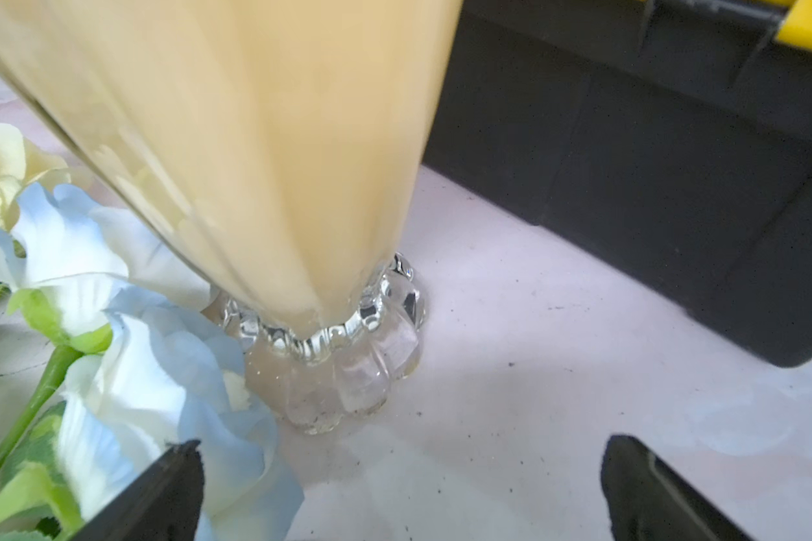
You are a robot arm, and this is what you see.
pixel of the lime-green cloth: not in view
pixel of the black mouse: not found
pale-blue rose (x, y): (x=159, y=394)
